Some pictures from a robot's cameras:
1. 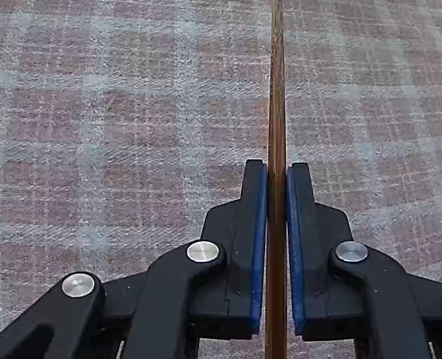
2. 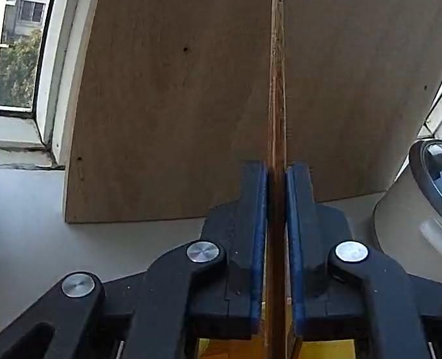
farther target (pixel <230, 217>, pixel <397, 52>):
pixel <397, 52>
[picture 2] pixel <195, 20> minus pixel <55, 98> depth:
-9 centimetres
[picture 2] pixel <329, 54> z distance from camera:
42 centimetres
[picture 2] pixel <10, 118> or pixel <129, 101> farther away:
pixel <10, 118>
